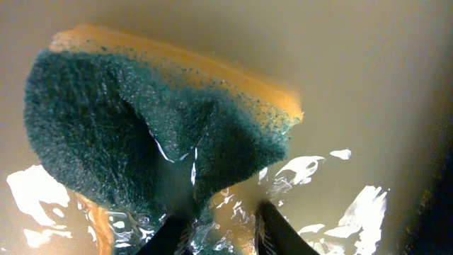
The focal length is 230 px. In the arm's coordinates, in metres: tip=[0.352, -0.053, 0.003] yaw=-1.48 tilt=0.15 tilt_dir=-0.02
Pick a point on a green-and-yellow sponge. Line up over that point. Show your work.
Green-and-yellow sponge: pixel (142, 134)
Spot straight below the gripper: (225, 209)
Offset right in the picture ≈ -0.031 m
Offset up in the picture ≈ 0.033 m
Picture right, in the arm's axes = (cos(yaw), sin(yaw)) = (cos(-1.48), sin(-1.48)) = (0.091, -0.996)
Picture up, in the arm's axes = (-sin(yaw), cos(yaw)) = (0.996, 0.091)
Move = offset right × picture right + offset up × picture up = -0.031 × (0.091, -0.996) + 0.033 × (0.996, 0.091) = (0.030, 0.034) m
Target = tip + move = (0.352, -0.053) + (0.030, 0.034) = (0.382, -0.019) m
Length of the move = √(0.030² + 0.034²) = 0.045 m
Lined up before the move (within 0.02 m)? 0.045 ≥ 0.02, so no
